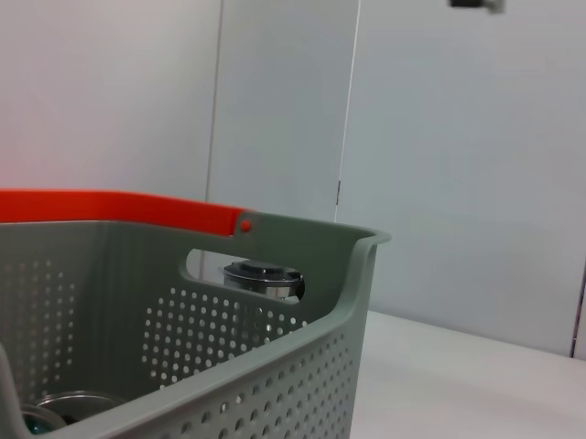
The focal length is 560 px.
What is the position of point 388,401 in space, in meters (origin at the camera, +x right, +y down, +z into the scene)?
(0.103, 0.182, 0.571)

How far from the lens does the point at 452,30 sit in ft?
2.844

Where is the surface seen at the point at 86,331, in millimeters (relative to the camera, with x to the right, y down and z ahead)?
(-160, 87, 450)

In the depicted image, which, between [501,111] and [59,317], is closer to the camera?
[59,317]

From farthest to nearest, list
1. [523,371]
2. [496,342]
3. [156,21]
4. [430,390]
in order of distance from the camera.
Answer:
[496,342] > [523,371] > [430,390] > [156,21]

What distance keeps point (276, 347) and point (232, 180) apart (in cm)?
45.9

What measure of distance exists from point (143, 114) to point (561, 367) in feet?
2.018

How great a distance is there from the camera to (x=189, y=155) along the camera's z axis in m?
0.589

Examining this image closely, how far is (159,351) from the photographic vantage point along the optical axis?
0.454m

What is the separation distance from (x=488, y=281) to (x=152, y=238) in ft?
1.905

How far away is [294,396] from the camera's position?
0.251 m

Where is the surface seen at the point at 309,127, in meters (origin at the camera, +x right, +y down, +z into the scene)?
(0.033, -0.143, 0.829)

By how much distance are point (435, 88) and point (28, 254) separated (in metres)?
0.679

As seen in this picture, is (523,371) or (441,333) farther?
(441,333)

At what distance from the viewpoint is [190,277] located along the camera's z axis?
0.452m

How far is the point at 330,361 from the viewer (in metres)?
0.290

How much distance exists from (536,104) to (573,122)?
2.23 inches

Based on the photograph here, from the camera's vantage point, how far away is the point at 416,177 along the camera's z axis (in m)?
0.904

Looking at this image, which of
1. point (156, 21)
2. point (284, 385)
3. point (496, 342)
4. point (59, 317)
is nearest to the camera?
point (284, 385)

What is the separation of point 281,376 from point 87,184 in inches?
11.99

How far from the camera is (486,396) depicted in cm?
61.5

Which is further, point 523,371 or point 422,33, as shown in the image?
point 422,33

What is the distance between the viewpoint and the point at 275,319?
409 mm
